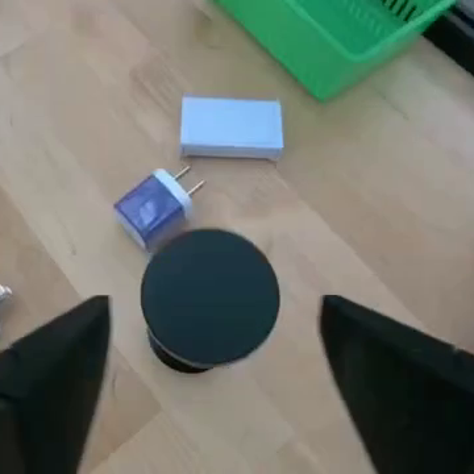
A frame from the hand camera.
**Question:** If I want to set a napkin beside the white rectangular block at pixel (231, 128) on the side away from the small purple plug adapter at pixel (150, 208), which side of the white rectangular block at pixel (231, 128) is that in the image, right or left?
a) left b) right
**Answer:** b)

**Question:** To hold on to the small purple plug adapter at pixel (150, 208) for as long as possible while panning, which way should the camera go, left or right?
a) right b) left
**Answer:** b)

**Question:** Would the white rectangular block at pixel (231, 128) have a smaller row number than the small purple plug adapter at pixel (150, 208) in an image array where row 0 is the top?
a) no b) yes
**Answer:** b)

